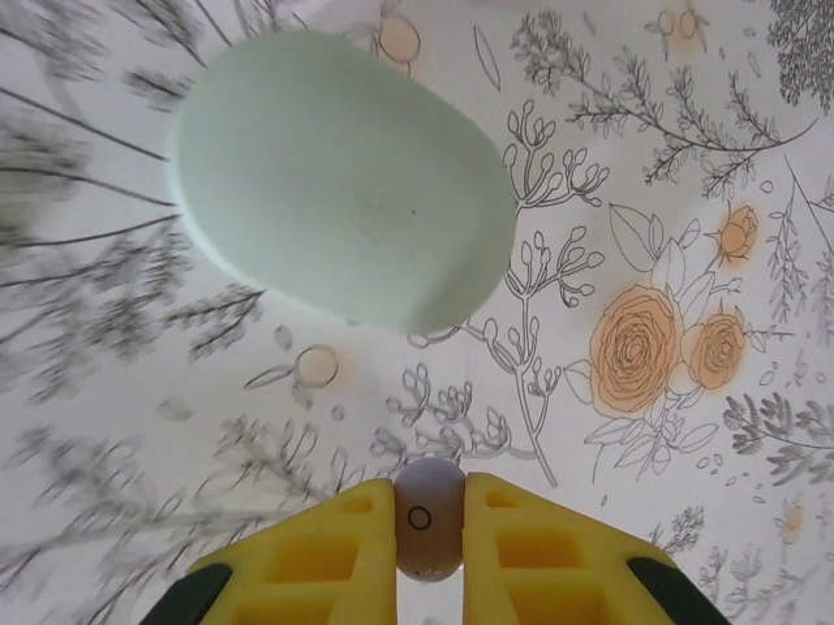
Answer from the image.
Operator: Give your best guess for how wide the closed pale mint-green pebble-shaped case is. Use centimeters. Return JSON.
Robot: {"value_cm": 3.9}
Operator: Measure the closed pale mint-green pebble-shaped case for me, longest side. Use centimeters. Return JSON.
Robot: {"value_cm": 5.7}
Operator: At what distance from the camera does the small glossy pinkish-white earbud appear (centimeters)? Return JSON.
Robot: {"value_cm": 8.4}
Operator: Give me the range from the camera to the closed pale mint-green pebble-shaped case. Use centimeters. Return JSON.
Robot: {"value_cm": 7.6}
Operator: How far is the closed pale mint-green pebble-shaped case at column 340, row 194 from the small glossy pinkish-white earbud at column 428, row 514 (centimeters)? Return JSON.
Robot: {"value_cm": 5.4}
